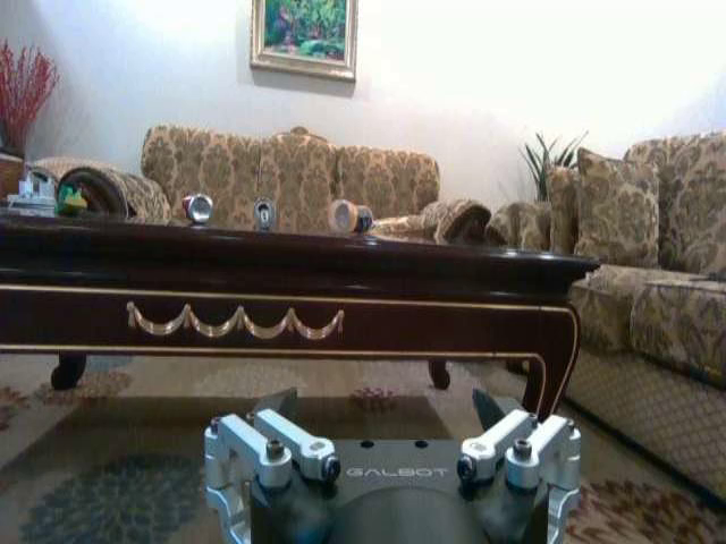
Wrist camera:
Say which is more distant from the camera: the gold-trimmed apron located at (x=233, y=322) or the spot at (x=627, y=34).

The spot at (x=627, y=34).

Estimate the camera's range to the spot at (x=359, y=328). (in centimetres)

87.2 cm.

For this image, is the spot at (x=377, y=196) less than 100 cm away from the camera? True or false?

False.

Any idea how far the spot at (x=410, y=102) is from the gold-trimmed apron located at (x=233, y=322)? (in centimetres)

253.5 cm.

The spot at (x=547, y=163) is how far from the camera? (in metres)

2.959 m.

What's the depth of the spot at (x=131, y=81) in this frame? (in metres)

2.628 m.

